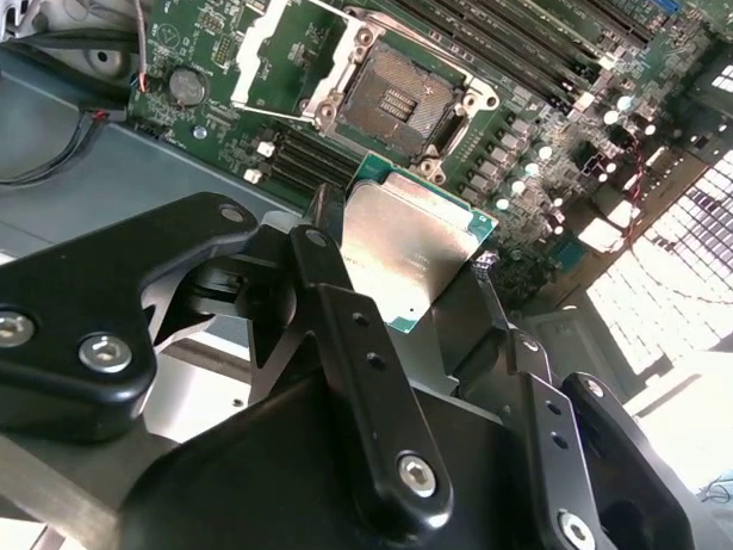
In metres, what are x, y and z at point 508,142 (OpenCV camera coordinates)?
(0.086, -0.080, 0.285)

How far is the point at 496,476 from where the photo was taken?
78 millimetres

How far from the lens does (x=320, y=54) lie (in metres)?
0.27

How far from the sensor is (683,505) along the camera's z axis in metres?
0.09

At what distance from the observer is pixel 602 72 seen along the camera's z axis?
26.2 centimetres

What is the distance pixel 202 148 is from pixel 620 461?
0.920ft

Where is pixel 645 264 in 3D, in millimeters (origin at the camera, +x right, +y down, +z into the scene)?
(166, -6, 281)

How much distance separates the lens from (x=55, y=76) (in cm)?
28.7

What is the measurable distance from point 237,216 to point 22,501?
2.46 inches

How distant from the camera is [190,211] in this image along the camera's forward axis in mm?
97

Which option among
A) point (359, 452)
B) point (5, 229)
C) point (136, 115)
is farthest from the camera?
point (136, 115)

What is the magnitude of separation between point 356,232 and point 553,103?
193 mm

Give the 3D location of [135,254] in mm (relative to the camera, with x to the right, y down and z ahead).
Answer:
(-39, -3, 79)

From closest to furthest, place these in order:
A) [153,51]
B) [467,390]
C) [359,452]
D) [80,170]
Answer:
[359,452]
[467,390]
[80,170]
[153,51]

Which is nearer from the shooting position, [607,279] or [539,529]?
[539,529]

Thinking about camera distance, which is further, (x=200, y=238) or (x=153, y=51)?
(x=153, y=51)

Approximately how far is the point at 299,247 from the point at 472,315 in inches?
2.36

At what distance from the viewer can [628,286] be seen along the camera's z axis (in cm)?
28.3

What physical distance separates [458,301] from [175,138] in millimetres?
229

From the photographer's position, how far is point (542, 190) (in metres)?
0.31

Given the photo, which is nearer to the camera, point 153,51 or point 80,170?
point 80,170

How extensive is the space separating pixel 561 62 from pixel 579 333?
157 mm

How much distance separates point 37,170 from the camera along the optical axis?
0.700 feet
